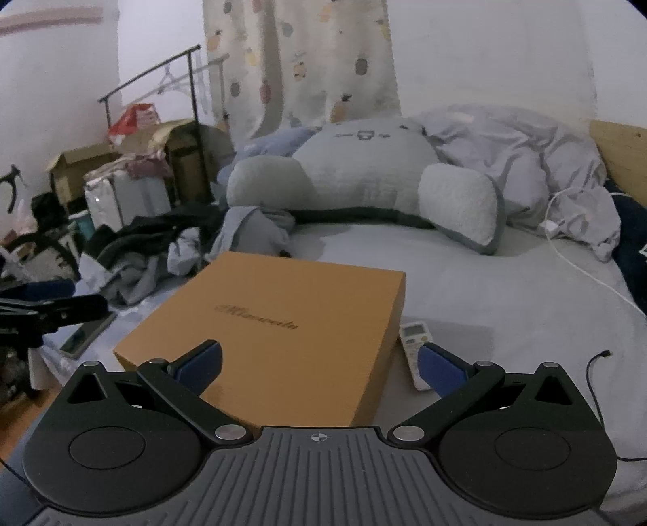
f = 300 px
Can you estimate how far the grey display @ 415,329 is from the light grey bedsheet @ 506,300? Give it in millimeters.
201 mm.
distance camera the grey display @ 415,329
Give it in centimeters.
42 cm.
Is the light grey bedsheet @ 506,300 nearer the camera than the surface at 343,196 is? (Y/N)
Y.
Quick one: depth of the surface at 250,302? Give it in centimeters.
35 cm.
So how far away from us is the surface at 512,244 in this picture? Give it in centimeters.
65 cm.
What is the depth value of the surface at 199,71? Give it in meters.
1.42 m.
